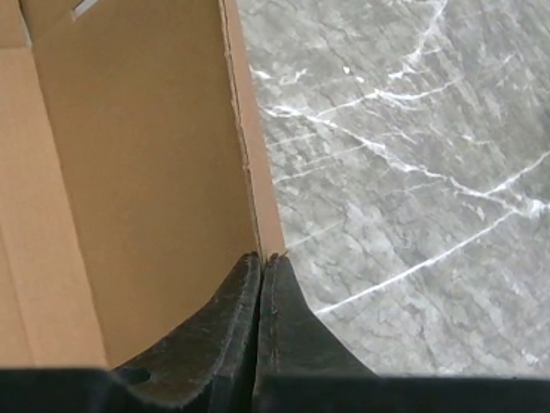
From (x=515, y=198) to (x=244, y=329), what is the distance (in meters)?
0.348

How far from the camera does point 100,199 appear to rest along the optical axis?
9.39 inches

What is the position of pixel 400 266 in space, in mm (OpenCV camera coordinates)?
(74, 36, 346)

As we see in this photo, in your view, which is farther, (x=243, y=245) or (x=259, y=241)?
(x=243, y=245)

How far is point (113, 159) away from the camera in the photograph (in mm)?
226

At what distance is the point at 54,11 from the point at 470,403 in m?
0.245

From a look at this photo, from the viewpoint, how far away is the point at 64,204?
0.258 m

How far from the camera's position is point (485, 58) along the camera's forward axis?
39.8 cm

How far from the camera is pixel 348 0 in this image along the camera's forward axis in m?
0.346

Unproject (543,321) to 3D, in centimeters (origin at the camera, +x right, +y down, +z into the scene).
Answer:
(18.6, 8.0, 40.2)

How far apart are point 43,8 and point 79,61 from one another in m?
0.033

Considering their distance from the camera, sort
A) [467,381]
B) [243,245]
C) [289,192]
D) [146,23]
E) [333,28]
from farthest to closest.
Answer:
[333,28] > [289,192] > [146,23] > [243,245] > [467,381]

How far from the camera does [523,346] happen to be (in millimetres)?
390

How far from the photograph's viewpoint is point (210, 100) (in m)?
0.177

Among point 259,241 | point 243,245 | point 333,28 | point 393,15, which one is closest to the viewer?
point 259,241

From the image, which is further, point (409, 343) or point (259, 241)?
point (409, 343)

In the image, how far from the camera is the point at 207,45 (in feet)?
0.569

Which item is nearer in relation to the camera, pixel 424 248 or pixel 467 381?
pixel 467 381

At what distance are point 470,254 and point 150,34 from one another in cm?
26.1

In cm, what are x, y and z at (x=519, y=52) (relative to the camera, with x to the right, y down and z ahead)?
(17.6, -11.1, 41.5)

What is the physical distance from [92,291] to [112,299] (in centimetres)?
1.6

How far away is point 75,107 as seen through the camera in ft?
0.785

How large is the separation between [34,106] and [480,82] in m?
0.283
